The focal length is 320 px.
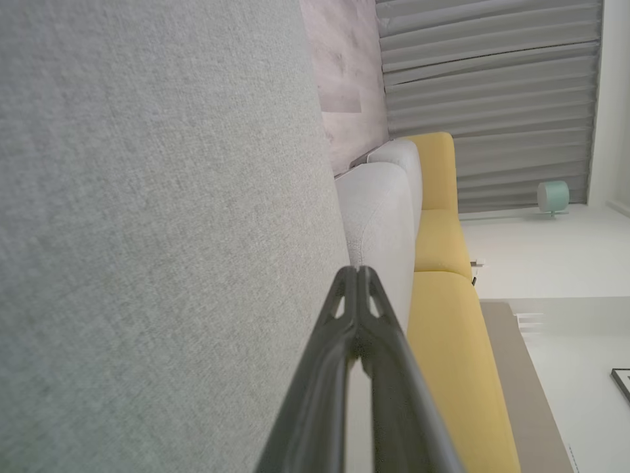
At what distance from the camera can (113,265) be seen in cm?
12.0

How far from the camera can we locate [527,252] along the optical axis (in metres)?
2.298

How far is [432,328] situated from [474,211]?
2706 mm

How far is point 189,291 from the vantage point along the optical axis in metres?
0.148

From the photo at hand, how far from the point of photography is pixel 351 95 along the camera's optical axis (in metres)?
1.989

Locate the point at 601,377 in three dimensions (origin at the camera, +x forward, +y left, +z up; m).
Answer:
(1.417, -1.466, -0.724)

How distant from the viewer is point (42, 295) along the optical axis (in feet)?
0.326

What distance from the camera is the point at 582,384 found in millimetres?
1408

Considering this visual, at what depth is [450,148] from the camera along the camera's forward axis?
2.765m

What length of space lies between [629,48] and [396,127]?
2188mm

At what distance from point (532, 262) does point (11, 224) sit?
8.674ft

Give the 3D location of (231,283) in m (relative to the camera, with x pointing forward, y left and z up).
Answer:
(0.174, 0.043, -0.025)

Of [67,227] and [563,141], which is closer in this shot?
[67,227]

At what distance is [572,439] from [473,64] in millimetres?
3166

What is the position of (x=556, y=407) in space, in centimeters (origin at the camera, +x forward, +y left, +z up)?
(132.9, -113.7, -80.9)

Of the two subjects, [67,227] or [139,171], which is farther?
[139,171]

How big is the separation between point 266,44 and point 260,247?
5.97 inches

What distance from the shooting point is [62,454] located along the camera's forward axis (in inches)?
3.90

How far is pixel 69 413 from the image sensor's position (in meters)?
0.102

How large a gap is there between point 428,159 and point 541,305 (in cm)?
153.7

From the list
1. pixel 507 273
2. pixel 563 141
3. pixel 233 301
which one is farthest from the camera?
pixel 563 141

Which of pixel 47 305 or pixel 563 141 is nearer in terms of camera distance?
pixel 47 305

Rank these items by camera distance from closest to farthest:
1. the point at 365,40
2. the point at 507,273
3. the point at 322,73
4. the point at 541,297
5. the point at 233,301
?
the point at 233,301, the point at 322,73, the point at 541,297, the point at 507,273, the point at 365,40
